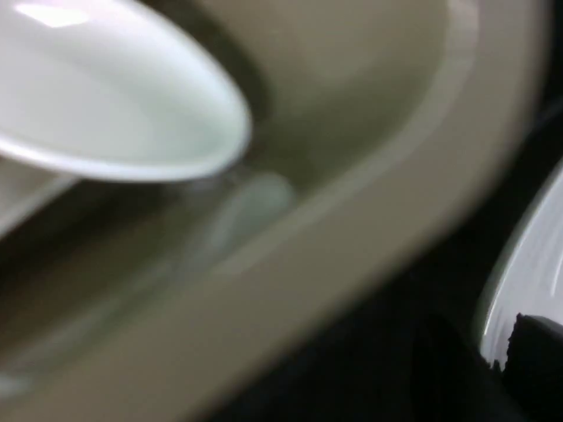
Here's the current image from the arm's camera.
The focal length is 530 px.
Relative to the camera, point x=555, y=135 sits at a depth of 14.8 cm.
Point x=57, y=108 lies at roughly 7.9 cm from the camera.
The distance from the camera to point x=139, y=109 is 8.3 cm.
